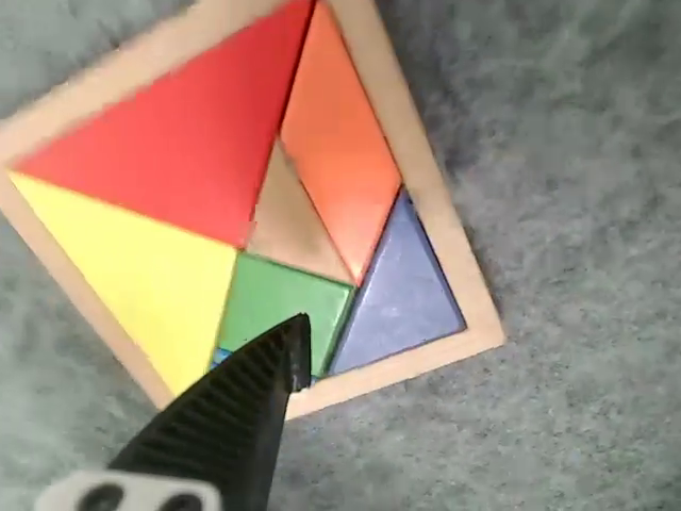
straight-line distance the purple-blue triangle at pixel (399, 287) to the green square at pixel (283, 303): 38 mm
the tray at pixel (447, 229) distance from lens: 143 mm
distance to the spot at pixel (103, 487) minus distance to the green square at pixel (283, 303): -85 mm
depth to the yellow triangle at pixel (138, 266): 158 mm
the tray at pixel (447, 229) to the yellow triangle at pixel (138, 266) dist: 99 mm
